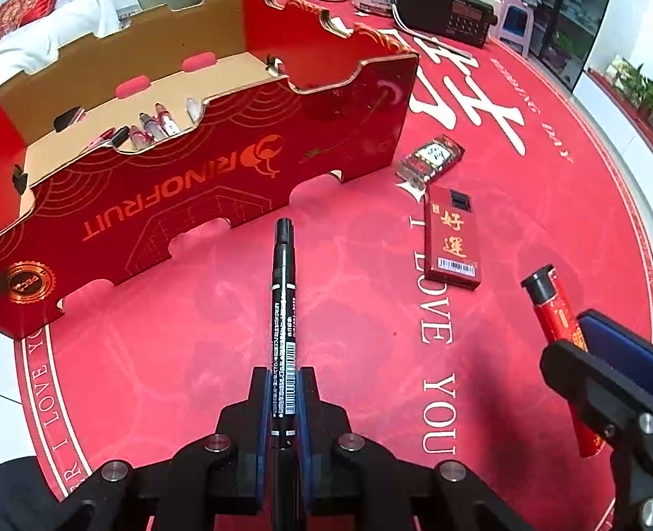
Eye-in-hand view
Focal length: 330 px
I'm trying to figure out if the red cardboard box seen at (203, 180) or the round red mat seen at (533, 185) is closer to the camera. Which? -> red cardboard box
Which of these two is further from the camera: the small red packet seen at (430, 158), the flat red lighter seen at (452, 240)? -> small red packet
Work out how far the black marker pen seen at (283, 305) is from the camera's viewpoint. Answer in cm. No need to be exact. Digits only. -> 13
